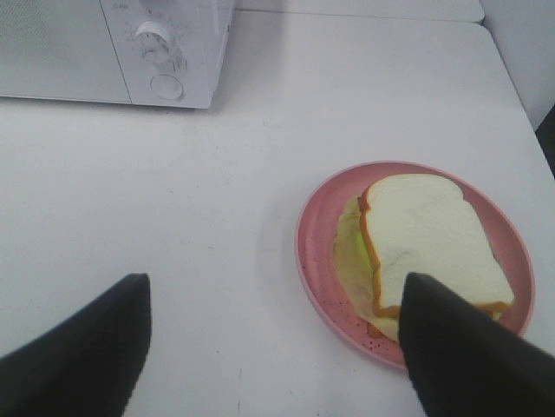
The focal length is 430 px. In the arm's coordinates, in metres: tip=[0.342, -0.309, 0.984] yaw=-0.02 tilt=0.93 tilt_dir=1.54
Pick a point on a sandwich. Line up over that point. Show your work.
Sandwich: pixel (425, 244)
Going straight down, the gripper lands at: (263, 413)
Error right in the picture ≈ 0.136 m
Error up in the picture ≈ 0.124 m
Picture right, in the arm's axes = (cos(yaw), sin(yaw)) = (cos(-0.02), sin(-0.02)) = (1.000, -0.020)
Picture up, in the arm's axes = (-sin(yaw), cos(yaw)) = (0.020, 1.000)
Move = error right × picture right + error up × picture up = 0.136 × (1.000, -0.020) + 0.124 × (0.020, 1.000) = (0.138, 0.121) m
Goal = tip + move = (0.342, -0.309) + (0.138, 0.121) = (0.480, -0.188) m
Distance to move = √(0.138² + 0.121²) = 0.184 m
Lined up already (within 0.02 m)? 0.184 ≥ 0.02, so no
